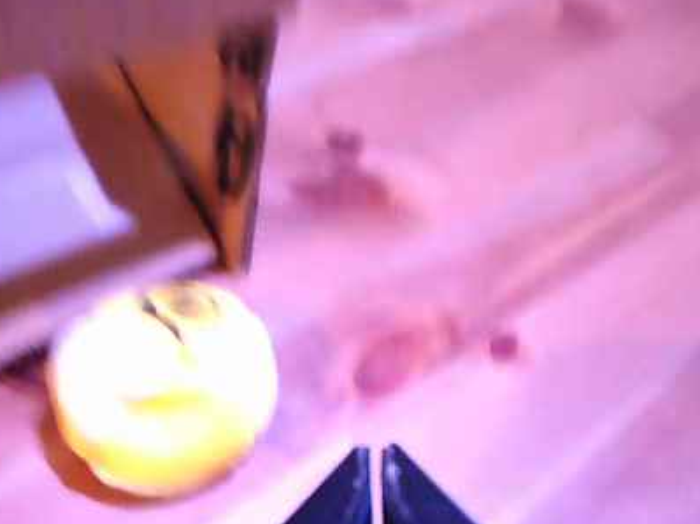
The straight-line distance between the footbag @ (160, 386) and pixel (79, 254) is 66 millimetres.
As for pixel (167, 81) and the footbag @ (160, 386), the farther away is pixel (167, 81).
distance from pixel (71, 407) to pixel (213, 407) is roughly 34 millimetres
